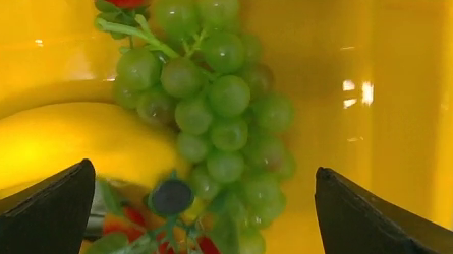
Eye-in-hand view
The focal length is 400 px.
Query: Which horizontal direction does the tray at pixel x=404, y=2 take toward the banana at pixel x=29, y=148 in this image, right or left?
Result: Left.
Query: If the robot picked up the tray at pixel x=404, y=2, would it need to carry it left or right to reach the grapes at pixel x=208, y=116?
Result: Left.
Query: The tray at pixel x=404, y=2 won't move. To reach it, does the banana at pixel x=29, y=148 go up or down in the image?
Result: Up.
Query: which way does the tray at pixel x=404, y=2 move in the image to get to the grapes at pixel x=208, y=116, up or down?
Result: Down.
